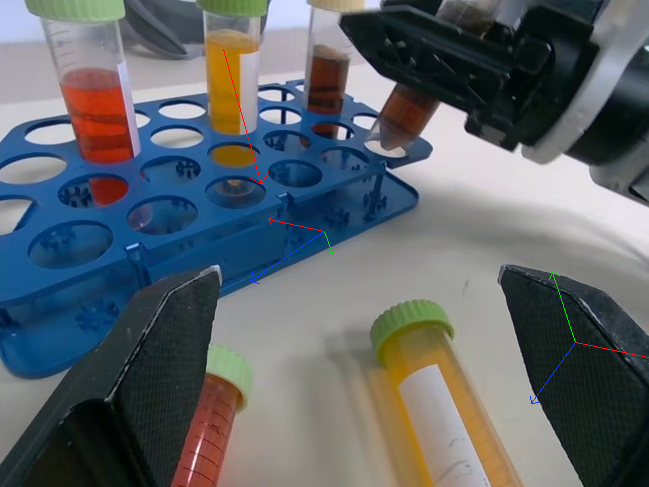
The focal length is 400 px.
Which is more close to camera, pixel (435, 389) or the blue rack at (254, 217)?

It looks like pixel (435, 389) is nearer.

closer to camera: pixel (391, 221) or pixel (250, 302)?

Pixel (250, 302) is the nearer one.

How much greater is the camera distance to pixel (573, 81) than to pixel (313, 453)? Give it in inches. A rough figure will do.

About 1 inch further away.

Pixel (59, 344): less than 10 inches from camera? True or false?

True.

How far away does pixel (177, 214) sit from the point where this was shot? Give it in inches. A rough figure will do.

That's 7 inches.

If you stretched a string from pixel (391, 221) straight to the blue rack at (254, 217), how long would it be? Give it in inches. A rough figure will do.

It comes to 4 inches.

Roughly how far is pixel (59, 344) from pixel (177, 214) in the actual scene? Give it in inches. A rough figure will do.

Just about 3 inches.

